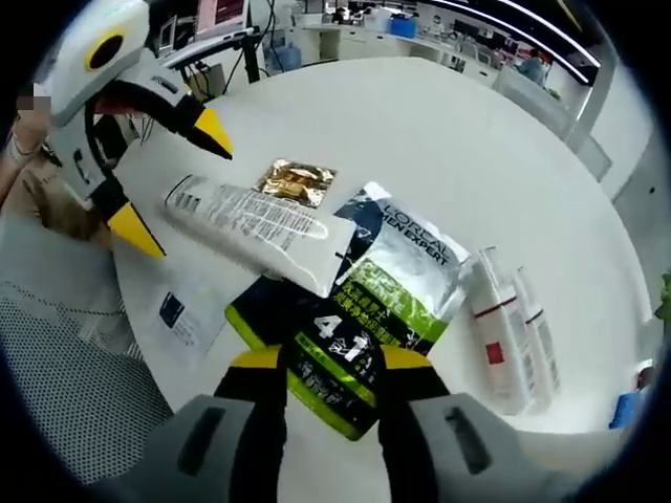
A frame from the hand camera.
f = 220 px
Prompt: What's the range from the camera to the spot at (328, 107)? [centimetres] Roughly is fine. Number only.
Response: 27

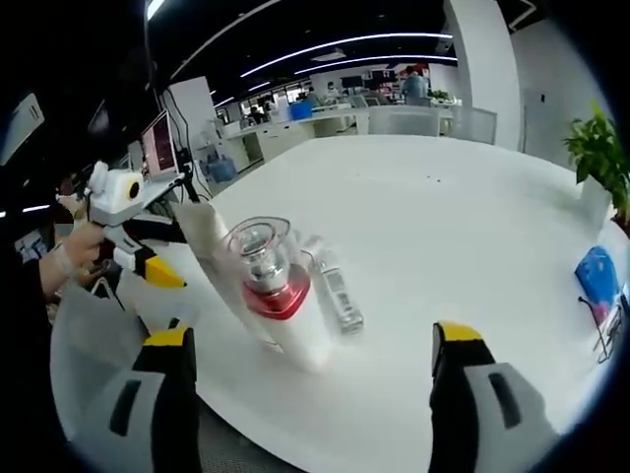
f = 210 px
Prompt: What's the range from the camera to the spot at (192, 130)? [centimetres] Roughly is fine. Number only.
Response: 320

